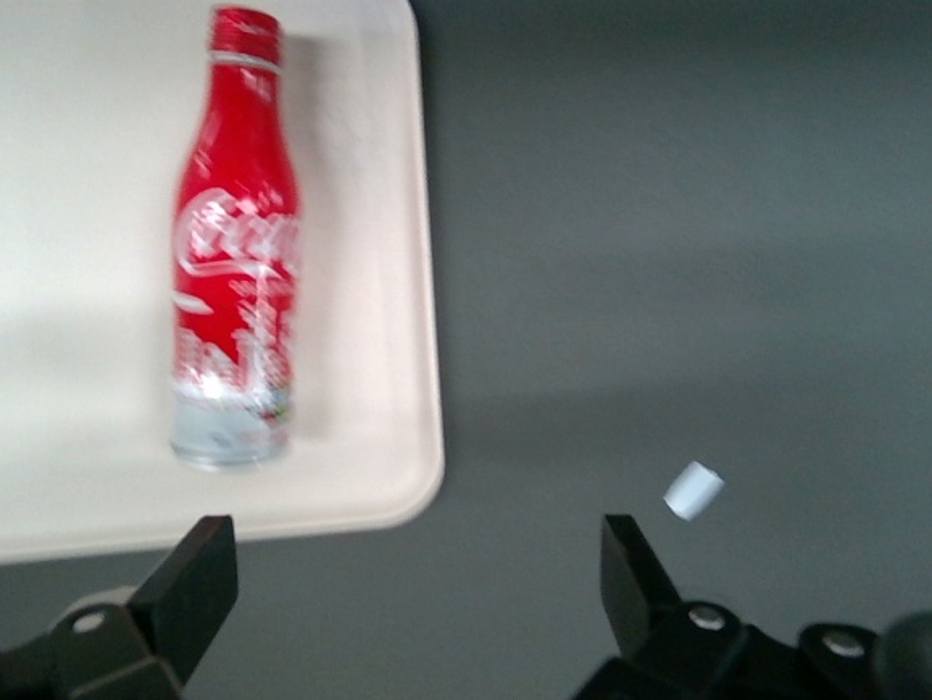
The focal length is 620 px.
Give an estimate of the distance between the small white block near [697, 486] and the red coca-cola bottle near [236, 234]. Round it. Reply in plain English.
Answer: The small white block near [697, 486] and the red coca-cola bottle near [236, 234] are 0.27 meters apart.
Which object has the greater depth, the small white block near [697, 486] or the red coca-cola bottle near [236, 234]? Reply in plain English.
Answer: Looking at the small white block near [697, 486] and the red coca-cola bottle near [236, 234], the one further back is the small white block.
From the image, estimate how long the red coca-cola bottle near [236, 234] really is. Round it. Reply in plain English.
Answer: Measured along its longest side, the red coca-cola bottle near [236, 234] is about 0.19 meters.
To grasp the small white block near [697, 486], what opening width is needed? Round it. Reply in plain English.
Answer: From the image, the width of the small white block near [697, 486] is estimated at 0.03 meters.
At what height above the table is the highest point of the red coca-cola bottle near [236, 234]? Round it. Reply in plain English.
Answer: Measured up from the table, the highest point of the red coca-cola bottle near [236, 234] is at 0.05 meters.
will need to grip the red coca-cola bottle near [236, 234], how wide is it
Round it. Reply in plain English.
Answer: Measured across, the red coca-cola bottle near [236, 234] comes to 0.05 meters.
